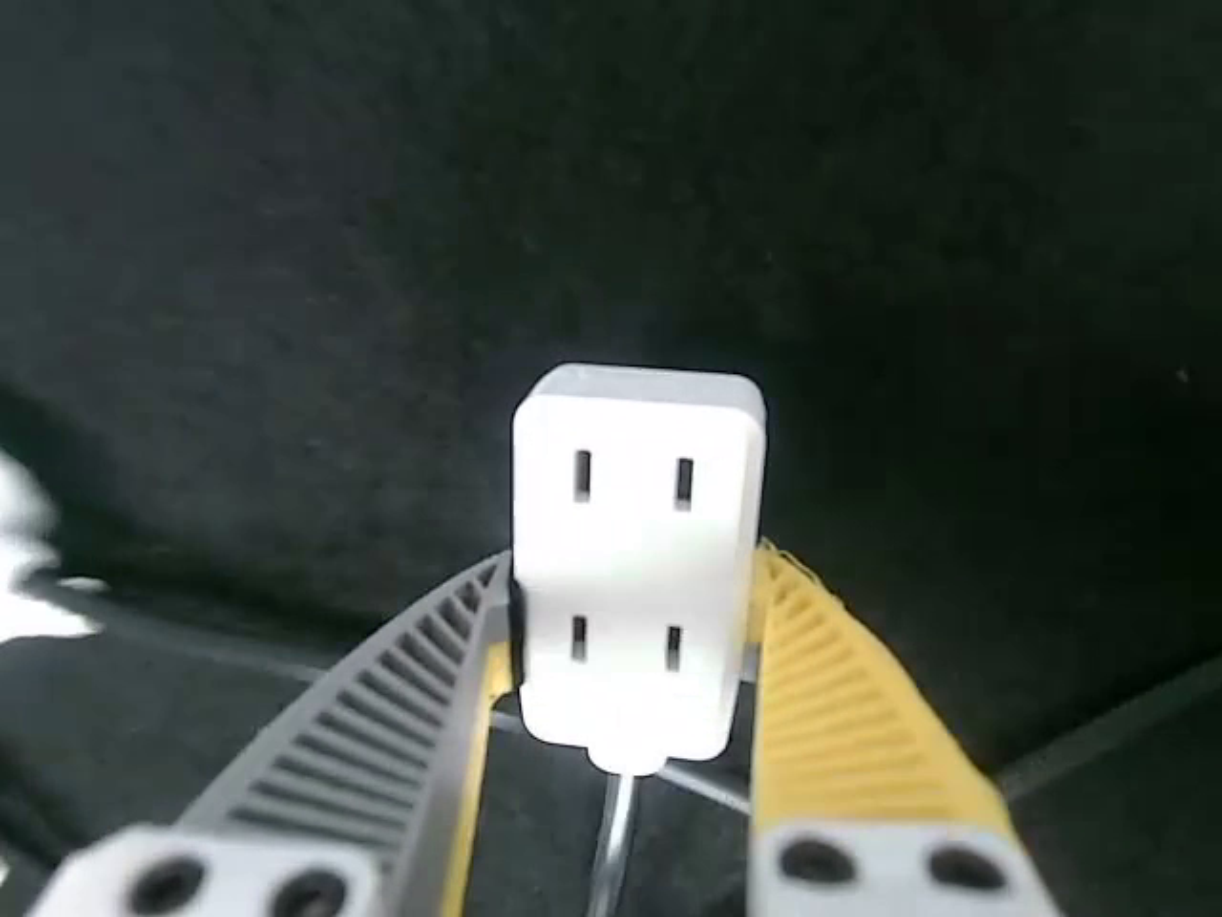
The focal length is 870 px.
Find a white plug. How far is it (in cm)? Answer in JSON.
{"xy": [638, 463], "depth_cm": 10.6}
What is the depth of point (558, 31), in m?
0.13
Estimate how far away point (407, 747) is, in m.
0.09
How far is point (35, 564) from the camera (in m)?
0.16
